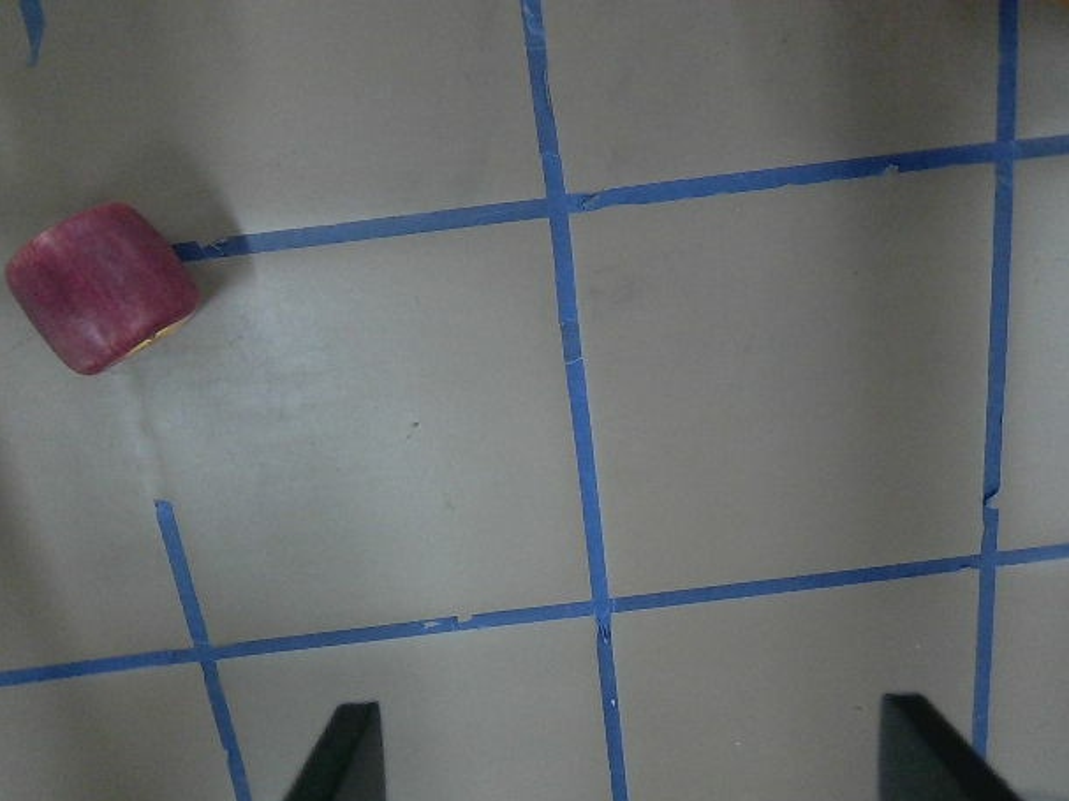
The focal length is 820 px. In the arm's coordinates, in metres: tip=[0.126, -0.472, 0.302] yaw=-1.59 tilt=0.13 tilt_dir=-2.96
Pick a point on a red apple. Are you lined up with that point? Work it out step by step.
Red apple: at (101, 286)
Going straight down, the gripper lands at: (575, 403)
Offset right in the picture ≈ -0.222 m
Offset up in the picture ≈ 0.076 m
Picture right, in the arm's axes = (cos(yaw), sin(yaw)) = (cos(-1.59), sin(-1.59)) = (-0.019, -1.000)
Picture up, in the arm's axes = (-sin(yaw), cos(yaw)) = (1.000, -0.019)
Move = offset right · picture right + offset up · picture up = -0.222 · (-0.019, -1.000) + 0.076 · (1.000, -0.019) = (0.080, 0.221) m
Target = tip + move = (0.126, -0.472) + (0.080, 0.221) = (0.206, -0.251) m
Length of the move = √(0.080² + 0.221²) = 0.235 m
Lined up (within 0.02 m)? 0.235 ≥ 0.02, so no
